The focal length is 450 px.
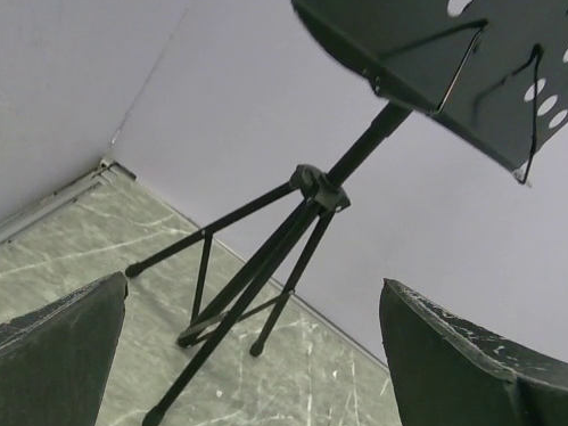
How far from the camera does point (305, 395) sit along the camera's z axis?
2.206ft

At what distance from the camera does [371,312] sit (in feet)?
2.791

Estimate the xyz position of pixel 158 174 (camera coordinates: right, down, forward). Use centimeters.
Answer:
(-22.8, -6.9, 80.9)

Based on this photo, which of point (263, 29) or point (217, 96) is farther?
point (217, 96)

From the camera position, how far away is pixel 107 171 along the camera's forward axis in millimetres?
787

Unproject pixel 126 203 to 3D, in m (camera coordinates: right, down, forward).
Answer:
(-0.262, -0.016, 0.736)

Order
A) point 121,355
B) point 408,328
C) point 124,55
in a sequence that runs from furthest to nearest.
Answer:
point 124,55, point 121,355, point 408,328

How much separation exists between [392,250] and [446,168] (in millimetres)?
169

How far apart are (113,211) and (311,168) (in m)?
0.388

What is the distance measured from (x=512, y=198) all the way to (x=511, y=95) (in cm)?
38.4

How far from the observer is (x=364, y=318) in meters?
0.855

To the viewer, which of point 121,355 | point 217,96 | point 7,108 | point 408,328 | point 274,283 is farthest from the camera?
point 274,283

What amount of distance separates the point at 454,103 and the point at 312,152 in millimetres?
426

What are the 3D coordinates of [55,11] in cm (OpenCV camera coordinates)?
(-20.9, -18.3, 40.5)

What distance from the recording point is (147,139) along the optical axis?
2.584 feet

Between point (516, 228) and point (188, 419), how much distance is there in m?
0.583

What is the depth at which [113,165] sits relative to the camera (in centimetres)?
80.6

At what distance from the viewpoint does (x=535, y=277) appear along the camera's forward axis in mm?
759

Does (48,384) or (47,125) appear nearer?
(48,384)

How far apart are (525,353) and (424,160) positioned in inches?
26.51

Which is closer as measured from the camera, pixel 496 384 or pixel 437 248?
pixel 496 384

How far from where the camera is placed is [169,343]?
581 millimetres

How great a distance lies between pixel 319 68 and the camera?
0.695 m
